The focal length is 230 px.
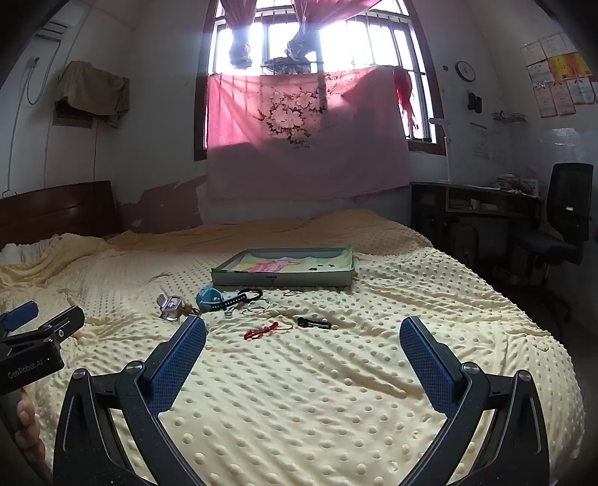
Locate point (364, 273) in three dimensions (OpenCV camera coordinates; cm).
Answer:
(15.6, 5.3, 54.7)

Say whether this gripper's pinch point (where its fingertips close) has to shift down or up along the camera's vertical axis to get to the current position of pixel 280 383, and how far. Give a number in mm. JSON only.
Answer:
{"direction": "down", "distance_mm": 117}

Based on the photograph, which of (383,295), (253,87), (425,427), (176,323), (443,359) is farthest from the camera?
(253,87)

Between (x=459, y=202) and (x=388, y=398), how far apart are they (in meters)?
1.24

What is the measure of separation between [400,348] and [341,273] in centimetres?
24.1

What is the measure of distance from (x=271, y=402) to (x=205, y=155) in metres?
1.56

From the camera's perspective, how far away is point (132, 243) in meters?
1.26

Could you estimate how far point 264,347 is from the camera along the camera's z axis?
0.31 m

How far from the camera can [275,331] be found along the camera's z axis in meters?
0.35

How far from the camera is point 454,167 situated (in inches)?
51.58

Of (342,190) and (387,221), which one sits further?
(342,190)

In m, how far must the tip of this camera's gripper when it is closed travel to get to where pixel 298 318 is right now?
0.26

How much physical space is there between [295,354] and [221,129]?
1518 millimetres

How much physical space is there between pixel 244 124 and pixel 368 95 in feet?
2.78

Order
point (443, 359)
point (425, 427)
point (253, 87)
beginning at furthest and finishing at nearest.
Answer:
point (253, 87) > point (425, 427) > point (443, 359)

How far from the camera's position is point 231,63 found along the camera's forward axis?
1199 mm

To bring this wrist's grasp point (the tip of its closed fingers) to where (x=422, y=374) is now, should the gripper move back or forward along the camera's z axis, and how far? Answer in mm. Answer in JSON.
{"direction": "back", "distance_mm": 56}

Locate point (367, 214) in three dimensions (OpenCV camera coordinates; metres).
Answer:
(0.361, -0.206, 1.193)

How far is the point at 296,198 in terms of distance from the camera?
56.11 inches

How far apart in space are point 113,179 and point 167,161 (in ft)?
2.07

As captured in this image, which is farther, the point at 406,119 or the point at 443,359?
the point at 406,119

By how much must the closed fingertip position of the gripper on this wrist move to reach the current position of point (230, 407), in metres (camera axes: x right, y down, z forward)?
(-0.073, 0.123, 0.059)

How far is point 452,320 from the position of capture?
1.035ft

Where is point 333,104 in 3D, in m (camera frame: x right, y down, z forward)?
(0.211, -0.960, 1.258)

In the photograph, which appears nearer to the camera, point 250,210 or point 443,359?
point 443,359

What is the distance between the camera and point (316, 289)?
19.52 inches

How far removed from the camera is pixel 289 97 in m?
1.27
